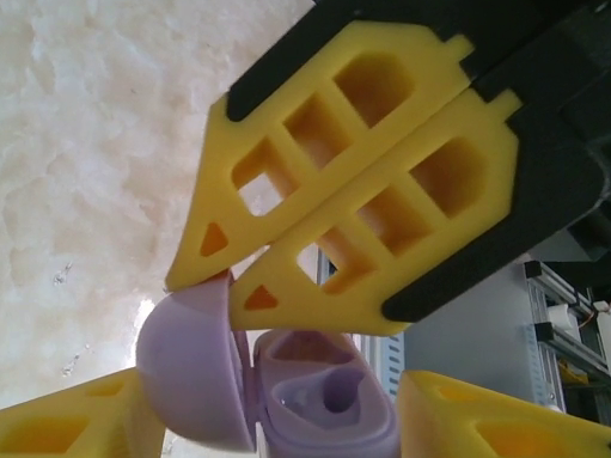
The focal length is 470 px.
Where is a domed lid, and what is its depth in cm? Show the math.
Location: (189, 362)
Edges: (179, 292), (204, 445)
Apparent size = √((204 - 179)² + (445 - 292)²) = 155 px
Real size ≈ 2.6 cm
Distance from the camera = focal length · real size / apparent size = 470 · 2.6 / 155 = 7.9 cm
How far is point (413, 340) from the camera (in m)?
0.502
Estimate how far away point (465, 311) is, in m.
0.603
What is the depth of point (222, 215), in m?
0.083
